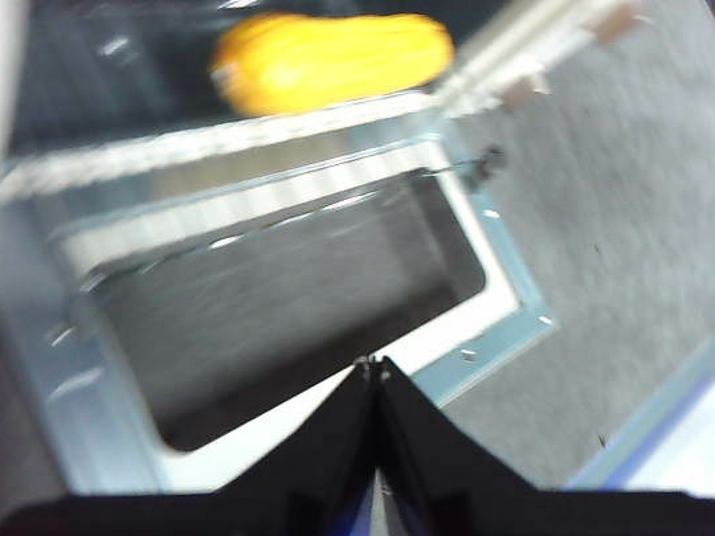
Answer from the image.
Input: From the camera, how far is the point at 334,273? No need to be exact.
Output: ~0.37m
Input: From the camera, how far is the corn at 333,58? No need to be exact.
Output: ~0.28m
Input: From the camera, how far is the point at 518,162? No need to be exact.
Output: ~0.50m
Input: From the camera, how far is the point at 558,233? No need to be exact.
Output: ~0.50m
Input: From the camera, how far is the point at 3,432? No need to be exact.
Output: ~0.26m
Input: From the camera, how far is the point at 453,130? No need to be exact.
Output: ~0.47m
